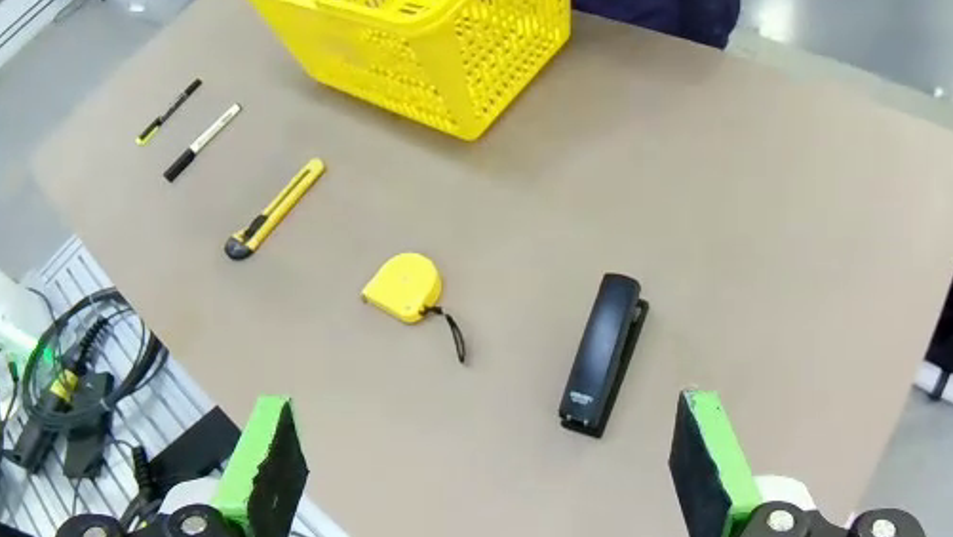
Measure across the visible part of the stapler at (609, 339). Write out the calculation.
True size ≈ 12.0 cm
Edge pixels: (577, 432), (630, 279)
Apparent size = sqrt((630 - 577)^2 + (432 - 279)^2) = 162 px
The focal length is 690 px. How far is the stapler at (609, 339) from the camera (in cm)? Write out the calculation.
Distance from the camera = focal length * true size / apparent size = 690 * 12.0 / 162 = 51.1 cm
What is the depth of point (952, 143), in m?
0.554
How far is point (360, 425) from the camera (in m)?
0.545
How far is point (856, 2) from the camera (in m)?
2.014
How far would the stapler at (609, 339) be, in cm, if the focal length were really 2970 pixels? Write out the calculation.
Distance from the camera = focal length * true size / apparent size = 2970 * 12.0 / 162 = 220.0 cm
